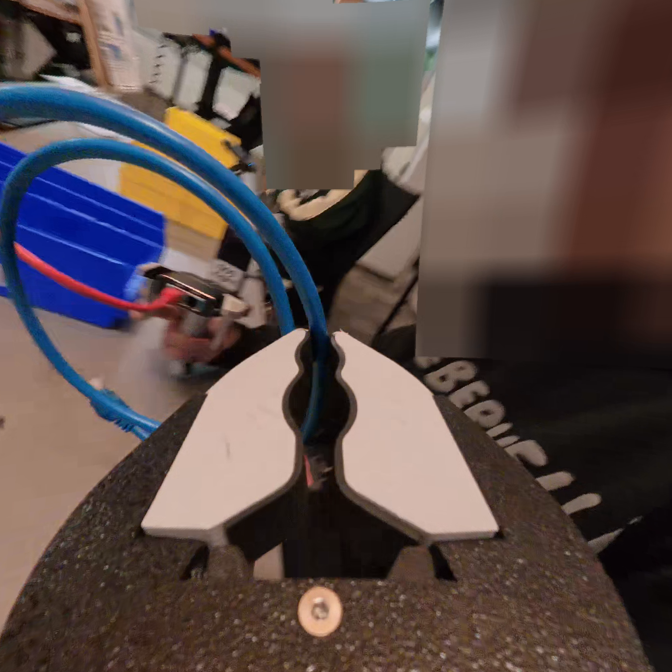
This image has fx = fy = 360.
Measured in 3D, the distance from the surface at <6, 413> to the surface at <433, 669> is 40.8 centimetres.
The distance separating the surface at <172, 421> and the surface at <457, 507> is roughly 6.5 centimetres.
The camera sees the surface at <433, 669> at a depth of 4.1 centimetres.
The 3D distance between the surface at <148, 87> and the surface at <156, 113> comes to 82.7 centimetres.
